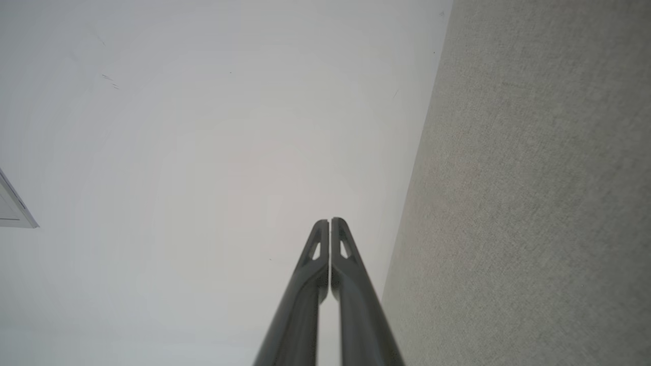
- Please compute the straight-line distance between the point at (549, 305) and the point at (494, 255). Use meters. Just the number.
= 0.053
- is the camera less than 0.2 m away from the point at (111, 131)
Return a boolean.
= false
- What is the depth value of the point at (494, 255)? Use meters. Just the number.
= 0.201
- the depth at the point at (533, 67)? Use meters. Just the number.
= 0.170
- the depth at the point at (515, 217)? Use meters. Just the number.
= 0.180
- Are the camera and the point at (541, 120) separated by more than 0.26 m? Return a boolean.
= false
- Quick one: depth of the point at (521, 327)? Use meters. Just the number.
= 0.171
